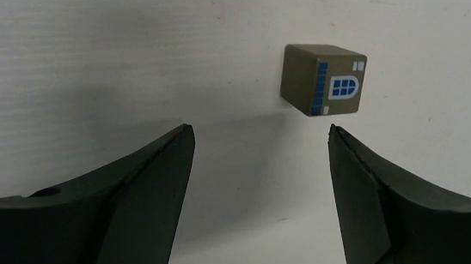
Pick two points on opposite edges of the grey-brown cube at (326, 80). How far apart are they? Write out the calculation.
Physical span: about 3.9 cm
Opposite edges: (283, 76), (362, 85)
Apparent span = sqrt((362 - 283)^2 + (85 - 76)^2) = 80 px
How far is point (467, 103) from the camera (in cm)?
24.9
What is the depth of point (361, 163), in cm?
10.0
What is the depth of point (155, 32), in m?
0.141
